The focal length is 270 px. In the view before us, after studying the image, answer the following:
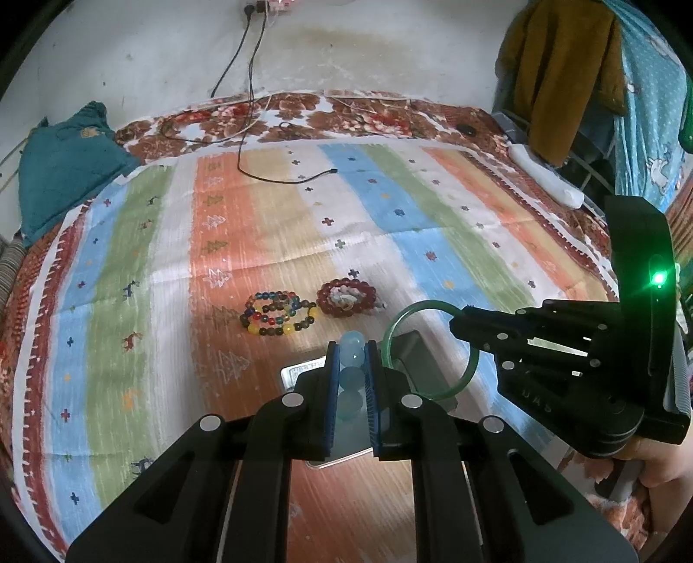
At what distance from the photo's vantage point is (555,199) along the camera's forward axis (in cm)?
75.9

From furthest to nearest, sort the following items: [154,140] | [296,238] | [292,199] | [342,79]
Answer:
[342,79] > [154,140] > [292,199] > [296,238]

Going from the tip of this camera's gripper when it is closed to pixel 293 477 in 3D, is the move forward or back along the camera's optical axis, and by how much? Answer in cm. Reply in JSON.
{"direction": "forward", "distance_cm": 7.2}

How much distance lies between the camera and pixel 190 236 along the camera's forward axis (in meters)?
0.37

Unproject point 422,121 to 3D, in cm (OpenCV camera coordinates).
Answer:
(27.8, -63.5, 86.5)

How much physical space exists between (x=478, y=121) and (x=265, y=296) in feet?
3.89

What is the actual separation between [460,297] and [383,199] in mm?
252

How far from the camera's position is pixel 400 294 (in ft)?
1.21

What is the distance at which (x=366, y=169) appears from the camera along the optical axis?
58.9 cm

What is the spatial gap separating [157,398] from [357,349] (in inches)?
10.07

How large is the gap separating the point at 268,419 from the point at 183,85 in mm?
1073

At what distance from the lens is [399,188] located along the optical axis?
55.5cm

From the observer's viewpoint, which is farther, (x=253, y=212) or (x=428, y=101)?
(x=428, y=101)

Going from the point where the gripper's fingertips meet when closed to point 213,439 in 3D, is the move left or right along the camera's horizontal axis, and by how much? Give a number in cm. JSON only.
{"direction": "left", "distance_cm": 3.9}

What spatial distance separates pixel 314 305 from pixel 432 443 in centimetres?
28.5

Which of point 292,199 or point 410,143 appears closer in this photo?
point 292,199

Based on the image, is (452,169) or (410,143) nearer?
(452,169)

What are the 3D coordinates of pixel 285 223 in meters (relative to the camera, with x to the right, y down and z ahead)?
(-0.109, -0.104, 0.426)

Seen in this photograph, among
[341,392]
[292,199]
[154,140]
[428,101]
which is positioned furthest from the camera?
[428,101]

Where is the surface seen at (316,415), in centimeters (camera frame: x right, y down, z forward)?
(-1.1, 4.0, 7.5)

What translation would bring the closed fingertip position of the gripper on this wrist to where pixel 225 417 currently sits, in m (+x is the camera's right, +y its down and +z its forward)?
(-0.126, 0.097, 0.093)

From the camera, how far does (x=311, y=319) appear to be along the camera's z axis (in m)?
0.32

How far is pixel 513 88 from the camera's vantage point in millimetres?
867

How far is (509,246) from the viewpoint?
0.50m

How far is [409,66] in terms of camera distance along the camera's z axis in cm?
81.5

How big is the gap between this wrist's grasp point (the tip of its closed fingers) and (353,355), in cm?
1.3

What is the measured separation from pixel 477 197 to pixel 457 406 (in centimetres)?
54.8
